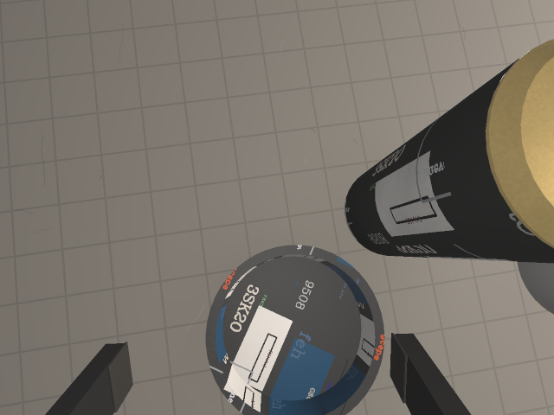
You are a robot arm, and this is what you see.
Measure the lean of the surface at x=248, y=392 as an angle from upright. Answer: Approximately 5°.
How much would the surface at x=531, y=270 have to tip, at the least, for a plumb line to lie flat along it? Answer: Approximately 2°.
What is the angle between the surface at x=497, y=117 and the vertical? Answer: Approximately 45°.
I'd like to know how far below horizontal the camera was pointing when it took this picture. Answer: Approximately 82°.
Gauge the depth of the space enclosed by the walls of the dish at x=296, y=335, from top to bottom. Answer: Approximately 1.9 cm.
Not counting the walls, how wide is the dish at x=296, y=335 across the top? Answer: Approximately 8.0 cm.
